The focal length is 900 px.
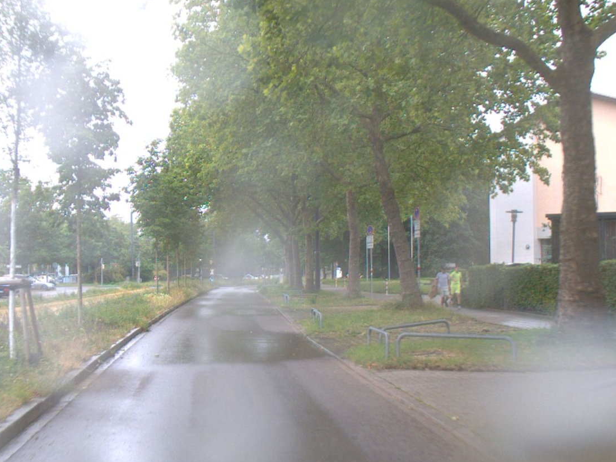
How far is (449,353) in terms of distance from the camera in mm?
15823

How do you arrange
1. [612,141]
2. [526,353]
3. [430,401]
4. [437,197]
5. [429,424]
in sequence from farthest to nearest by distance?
[612,141] → [437,197] → [526,353] → [430,401] → [429,424]

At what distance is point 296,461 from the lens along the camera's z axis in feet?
24.1

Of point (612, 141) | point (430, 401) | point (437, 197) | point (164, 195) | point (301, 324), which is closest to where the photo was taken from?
point (430, 401)

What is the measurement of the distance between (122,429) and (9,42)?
20.6ft

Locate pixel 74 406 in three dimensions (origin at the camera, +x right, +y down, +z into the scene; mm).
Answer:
(-2683, 1928, 10154)

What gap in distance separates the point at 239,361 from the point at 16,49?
6.14 metres

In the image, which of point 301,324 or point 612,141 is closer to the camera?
point 301,324

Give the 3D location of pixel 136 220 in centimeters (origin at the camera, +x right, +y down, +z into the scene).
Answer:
(-896, -55, 4671)

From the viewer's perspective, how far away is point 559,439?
748cm

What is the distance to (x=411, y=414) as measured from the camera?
9847 mm

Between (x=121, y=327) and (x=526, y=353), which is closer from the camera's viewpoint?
(x=526, y=353)

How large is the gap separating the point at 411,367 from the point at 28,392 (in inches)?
266

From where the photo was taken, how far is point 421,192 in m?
34.3

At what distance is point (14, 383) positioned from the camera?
1114 cm

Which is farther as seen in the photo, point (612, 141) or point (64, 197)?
point (612, 141)

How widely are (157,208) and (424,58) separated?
23.9 metres

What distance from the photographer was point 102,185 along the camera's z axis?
63.2 ft

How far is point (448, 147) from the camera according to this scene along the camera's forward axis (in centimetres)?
3185

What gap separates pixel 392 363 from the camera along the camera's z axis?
48.1ft

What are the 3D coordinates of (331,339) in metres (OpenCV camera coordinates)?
(0.54, 2.44, 21.40)

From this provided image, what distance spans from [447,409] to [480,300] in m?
24.4

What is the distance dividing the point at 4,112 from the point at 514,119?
59.6 feet
